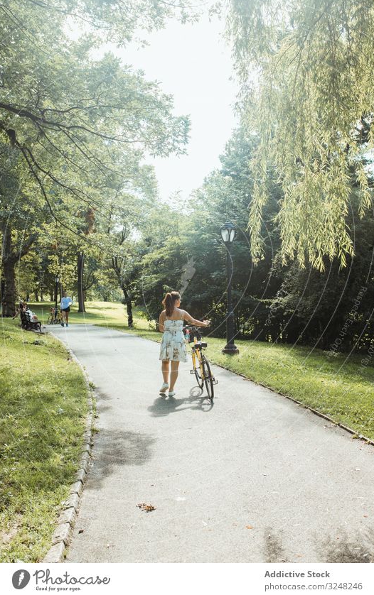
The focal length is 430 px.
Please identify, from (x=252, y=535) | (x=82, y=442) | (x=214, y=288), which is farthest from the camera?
(x=214, y=288)

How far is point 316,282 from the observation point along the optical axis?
1411 centimetres

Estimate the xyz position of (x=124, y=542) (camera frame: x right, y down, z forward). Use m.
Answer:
(-0.50, 1.94, 3.42)

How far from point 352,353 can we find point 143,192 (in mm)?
9191

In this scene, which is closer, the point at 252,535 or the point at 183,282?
the point at 252,535

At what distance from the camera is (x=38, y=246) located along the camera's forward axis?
2680 centimetres

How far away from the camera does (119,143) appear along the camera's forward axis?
1070 cm

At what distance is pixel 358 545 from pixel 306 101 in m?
4.75

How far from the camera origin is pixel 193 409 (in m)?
7.55

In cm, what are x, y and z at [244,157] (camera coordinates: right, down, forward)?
(275, -674, 2067)

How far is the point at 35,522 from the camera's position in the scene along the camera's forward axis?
148 inches

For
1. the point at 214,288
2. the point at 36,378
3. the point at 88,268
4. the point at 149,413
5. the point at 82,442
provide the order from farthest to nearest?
the point at 88,268 → the point at 214,288 → the point at 36,378 → the point at 149,413 → the point at 82,442

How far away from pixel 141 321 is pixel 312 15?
97.3 feet

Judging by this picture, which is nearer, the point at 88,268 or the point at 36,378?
the point at 36,378

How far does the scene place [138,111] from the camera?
9686 mm

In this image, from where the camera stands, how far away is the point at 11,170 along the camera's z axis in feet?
42.0

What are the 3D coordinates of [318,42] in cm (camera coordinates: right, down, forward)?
(147, -286, 482)

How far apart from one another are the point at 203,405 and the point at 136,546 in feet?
14.6

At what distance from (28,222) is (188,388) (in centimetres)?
1523

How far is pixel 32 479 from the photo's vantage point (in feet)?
15.1

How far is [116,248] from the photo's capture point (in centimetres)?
1199

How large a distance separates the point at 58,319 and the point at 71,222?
59.5ft

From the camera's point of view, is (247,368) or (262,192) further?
(247,368)
